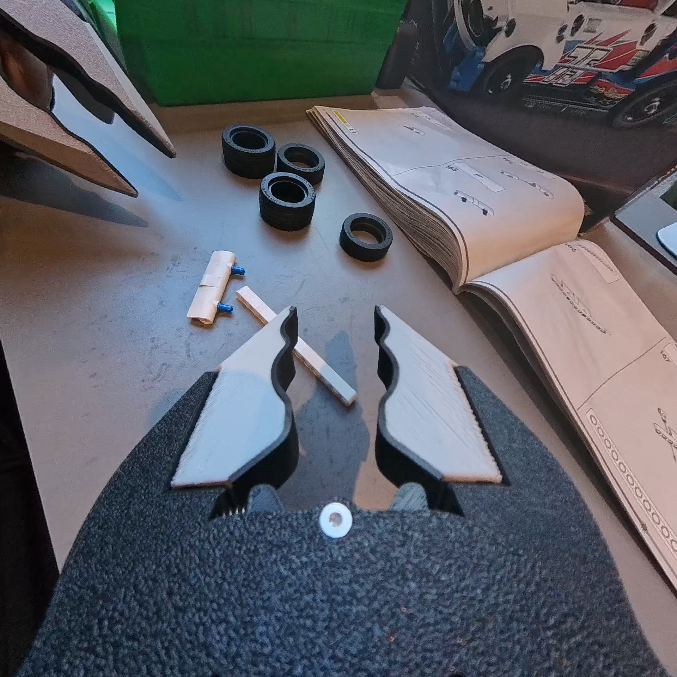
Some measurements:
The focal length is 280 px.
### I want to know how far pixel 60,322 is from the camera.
15.8 centimetres

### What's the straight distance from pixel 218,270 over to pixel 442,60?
44.1 centimetres

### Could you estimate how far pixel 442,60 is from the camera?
38.2 centimetres

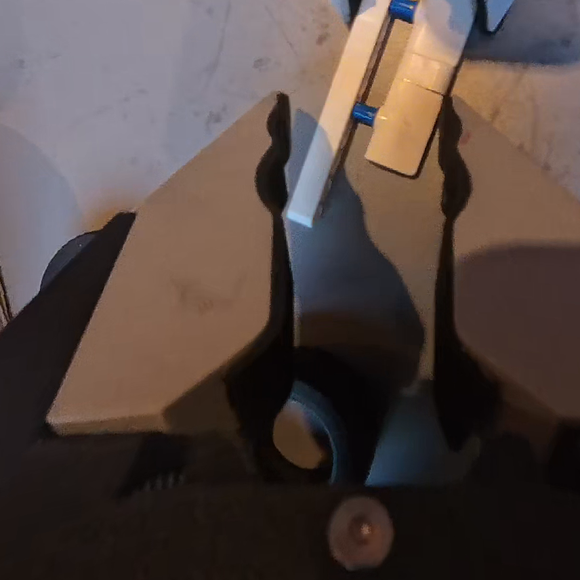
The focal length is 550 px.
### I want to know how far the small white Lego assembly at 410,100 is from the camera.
13.9 centimetres

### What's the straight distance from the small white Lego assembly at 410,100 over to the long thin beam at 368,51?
1.9 centimetres

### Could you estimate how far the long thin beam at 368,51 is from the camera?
14.0 centimetres

